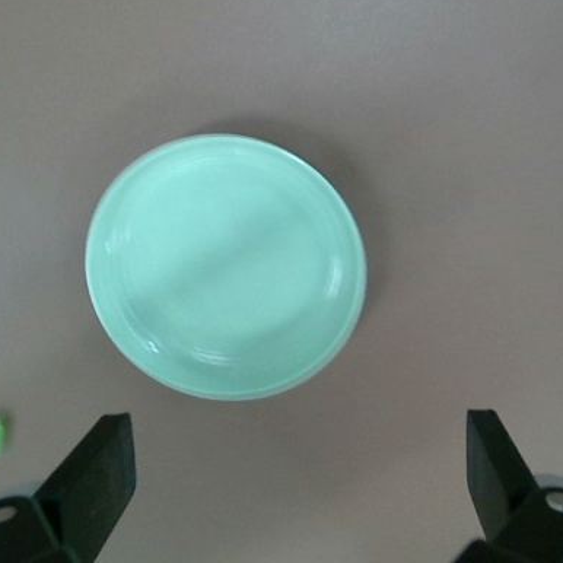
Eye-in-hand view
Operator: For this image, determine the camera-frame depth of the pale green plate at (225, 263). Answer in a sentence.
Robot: From where the picture was taken, the pale green plate at (225, 263) is about 17 inches away.
